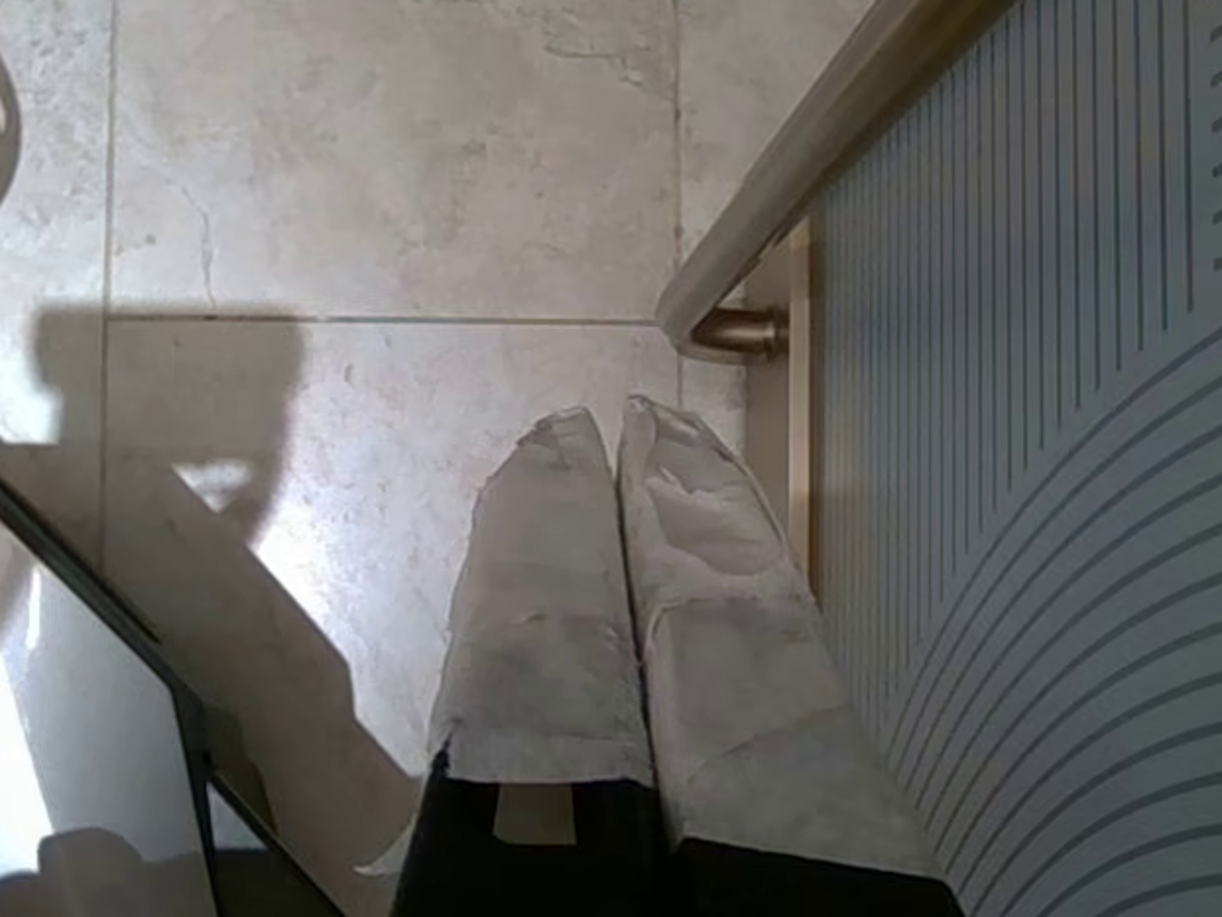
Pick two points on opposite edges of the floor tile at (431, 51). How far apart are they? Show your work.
Real size ≈ 32.2 cm
Opposite edges: (119, 51), (672, 51)
Size in pixels = 672 − 119 = 553 px
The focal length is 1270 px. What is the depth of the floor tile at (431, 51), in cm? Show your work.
Depth = focal length × real size / size in pixels = 1270 × 32.2 / 553 = 73.9 cm
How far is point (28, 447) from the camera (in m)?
0.716
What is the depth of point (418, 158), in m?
0.734
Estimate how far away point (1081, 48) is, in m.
0.362
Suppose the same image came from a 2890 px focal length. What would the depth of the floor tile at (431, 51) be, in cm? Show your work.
Depth = focal length × real size / size in pixels = 2890 × 32.2 / 553 = 168.3 cm
